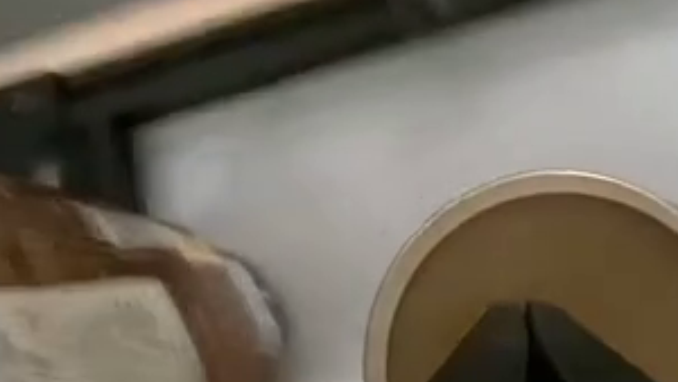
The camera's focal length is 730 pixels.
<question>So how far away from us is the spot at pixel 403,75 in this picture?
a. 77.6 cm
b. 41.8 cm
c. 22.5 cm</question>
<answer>c</answer>
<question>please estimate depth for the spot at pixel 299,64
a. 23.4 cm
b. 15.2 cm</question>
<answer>a</answer>
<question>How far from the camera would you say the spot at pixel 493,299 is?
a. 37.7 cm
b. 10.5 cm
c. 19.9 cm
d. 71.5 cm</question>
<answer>b</answer>
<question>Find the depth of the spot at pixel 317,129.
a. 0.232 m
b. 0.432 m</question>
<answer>a</answer>
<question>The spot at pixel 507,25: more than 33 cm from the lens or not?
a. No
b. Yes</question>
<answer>a</answer>
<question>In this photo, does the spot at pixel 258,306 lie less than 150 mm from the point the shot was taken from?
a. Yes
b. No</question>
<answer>b</answer>
